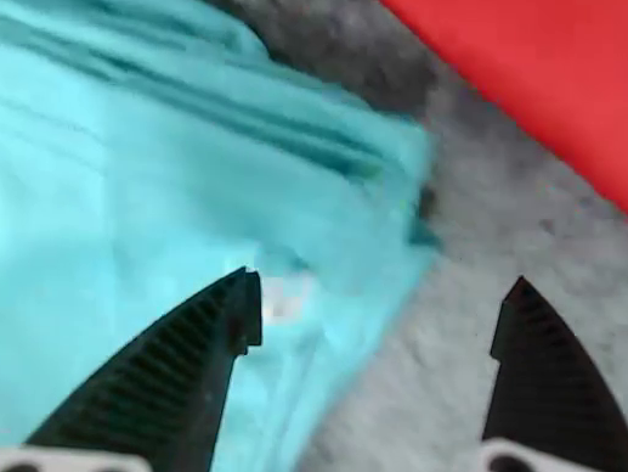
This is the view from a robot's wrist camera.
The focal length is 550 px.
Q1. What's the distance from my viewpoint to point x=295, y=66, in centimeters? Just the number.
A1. 13.3

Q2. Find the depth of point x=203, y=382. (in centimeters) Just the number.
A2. 9.7

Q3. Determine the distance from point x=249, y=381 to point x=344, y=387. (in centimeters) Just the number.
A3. 3.0

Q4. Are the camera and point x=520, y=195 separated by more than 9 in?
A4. No

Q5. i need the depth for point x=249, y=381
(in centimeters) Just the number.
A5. 17.6

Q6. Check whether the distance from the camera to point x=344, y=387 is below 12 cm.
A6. No

